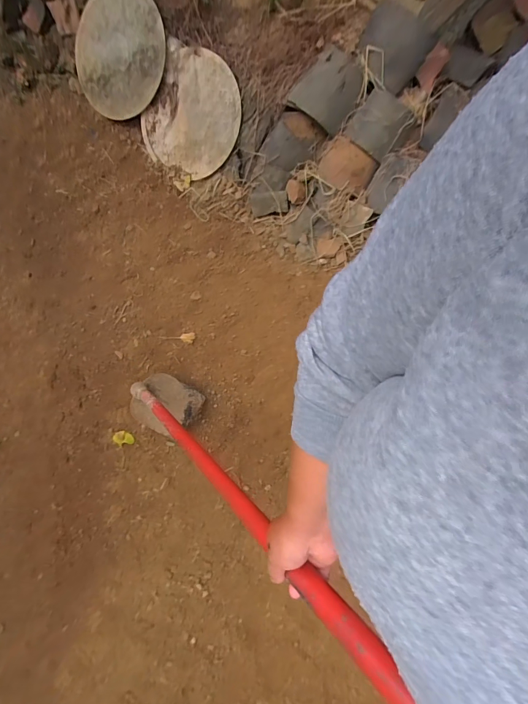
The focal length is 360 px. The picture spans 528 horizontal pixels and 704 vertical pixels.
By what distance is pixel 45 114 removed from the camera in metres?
1.282

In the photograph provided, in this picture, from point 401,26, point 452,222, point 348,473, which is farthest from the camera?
point 401,26

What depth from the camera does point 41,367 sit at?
47.62 inches

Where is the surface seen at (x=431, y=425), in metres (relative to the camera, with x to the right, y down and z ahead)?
(0.072, 0.032, 0.158)

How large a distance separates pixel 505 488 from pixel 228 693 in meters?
1.275

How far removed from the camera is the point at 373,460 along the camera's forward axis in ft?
0.627

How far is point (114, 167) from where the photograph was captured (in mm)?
1255

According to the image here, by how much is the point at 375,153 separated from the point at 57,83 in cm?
115.2

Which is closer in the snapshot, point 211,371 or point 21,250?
point 211,371

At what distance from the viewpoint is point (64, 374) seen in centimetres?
118.9

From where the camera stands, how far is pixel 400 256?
0.191 meters

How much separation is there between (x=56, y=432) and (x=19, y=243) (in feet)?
2.303

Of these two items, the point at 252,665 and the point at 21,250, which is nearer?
the point at 252,665

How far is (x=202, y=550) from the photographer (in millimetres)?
1063

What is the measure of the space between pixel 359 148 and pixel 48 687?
1850 mm

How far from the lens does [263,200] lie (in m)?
1.199

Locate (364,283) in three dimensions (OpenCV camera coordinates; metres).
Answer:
(0.063, -0.044, 0.229)

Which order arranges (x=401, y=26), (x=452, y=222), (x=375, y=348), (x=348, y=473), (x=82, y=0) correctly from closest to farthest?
1. (x=452, y=222)
2. (x=348, y=473)
3. (x=375, y=348)
4. (x=401, y=26)
5. (x=82, y=0)

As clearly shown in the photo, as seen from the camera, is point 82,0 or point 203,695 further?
point 82,0

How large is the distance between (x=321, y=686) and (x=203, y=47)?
6.293ft

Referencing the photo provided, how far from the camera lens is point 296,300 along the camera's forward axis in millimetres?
1193

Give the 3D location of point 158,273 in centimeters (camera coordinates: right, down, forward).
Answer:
(-35.9, -26.6, 120.1)

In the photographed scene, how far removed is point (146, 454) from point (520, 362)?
113.0 centimetres
